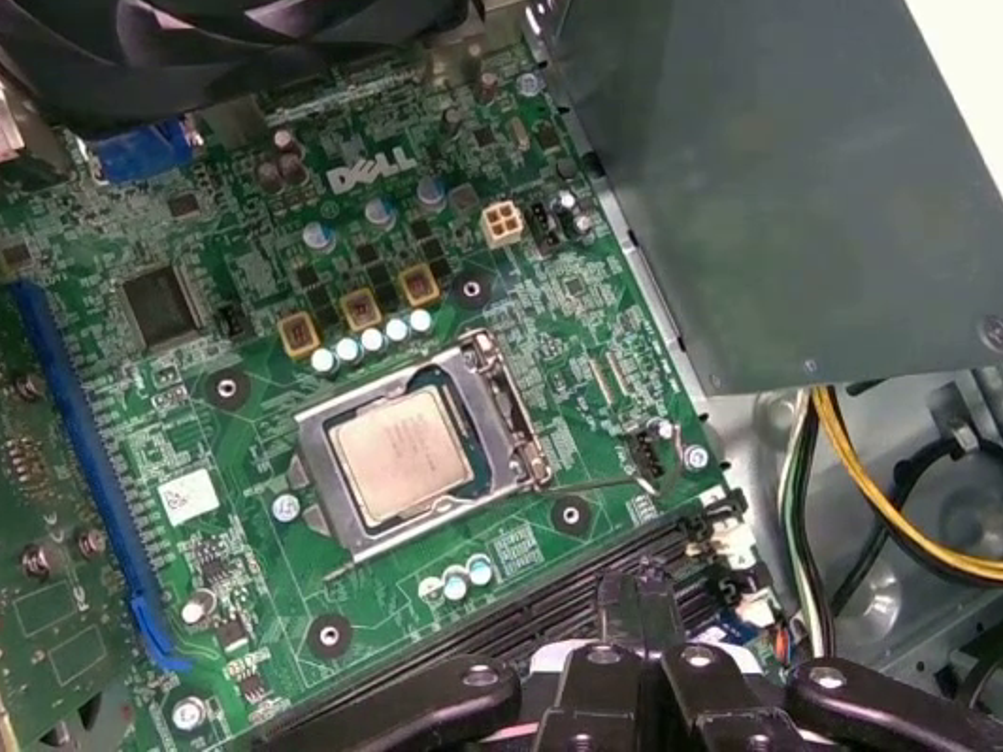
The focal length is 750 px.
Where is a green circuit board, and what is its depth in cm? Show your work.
Position in the image: (174, 276)
Edges: (173, 173), (393, 659)
Size in pixels = sqrt((393 - 173)^2 + (659 - 173)^2) = 533 px
True size: about 15.4 cm
Distance from the camera = focal length * true size / size in pixels = 750 * 15.4 / 533 = 21.7 cm
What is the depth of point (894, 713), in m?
0.090
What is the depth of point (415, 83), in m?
0.237
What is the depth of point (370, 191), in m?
0.229
